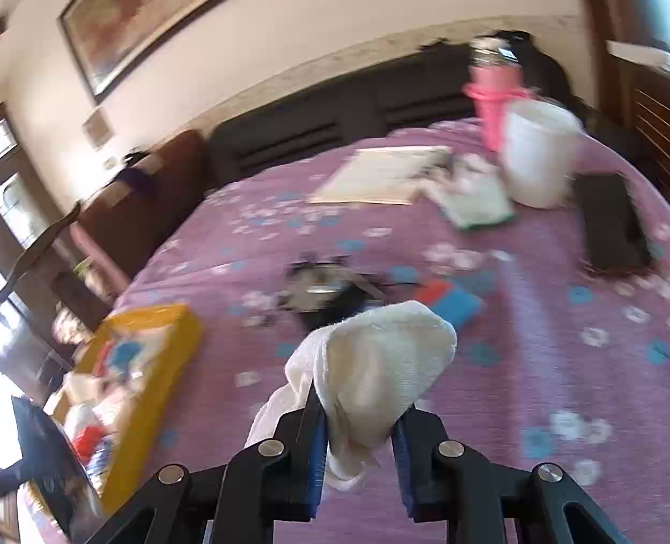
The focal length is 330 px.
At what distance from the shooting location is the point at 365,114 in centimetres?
140.1

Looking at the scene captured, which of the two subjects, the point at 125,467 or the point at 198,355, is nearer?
the point at 125,467

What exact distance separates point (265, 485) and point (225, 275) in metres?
0.43

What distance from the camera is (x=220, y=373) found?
1.066 ft

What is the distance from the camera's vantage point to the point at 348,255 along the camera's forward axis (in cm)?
39.5

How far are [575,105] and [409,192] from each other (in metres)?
1.27

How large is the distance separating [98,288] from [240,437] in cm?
161.4

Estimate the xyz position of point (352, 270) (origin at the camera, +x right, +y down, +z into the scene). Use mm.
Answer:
(20, -2, 367)

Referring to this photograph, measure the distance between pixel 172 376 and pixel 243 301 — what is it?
13.0 centimetres

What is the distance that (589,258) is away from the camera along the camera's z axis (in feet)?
0.78

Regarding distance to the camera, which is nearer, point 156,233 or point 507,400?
point 507,400

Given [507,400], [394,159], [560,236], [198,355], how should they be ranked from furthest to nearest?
[394,159] → [198,355] → [560,236] → [507,400]

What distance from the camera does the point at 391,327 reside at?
0.315 feet

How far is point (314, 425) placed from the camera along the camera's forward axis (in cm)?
8.6

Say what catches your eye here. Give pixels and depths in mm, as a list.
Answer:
- white tub (540, 155): 281 mm
- white terry cloth (377, 364): 92 mm
- black phone-like slab (613, 224): 243 mm
- pink bottle (492, 101): 396 mm
- red-and-blue packet (460, 302): 249 mm
- dark crinkled wrapper (323, 289): 279 mm

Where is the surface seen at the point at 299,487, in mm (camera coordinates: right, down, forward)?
(-9, 51, 66)

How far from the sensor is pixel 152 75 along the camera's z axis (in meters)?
1.64

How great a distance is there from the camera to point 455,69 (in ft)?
3.93
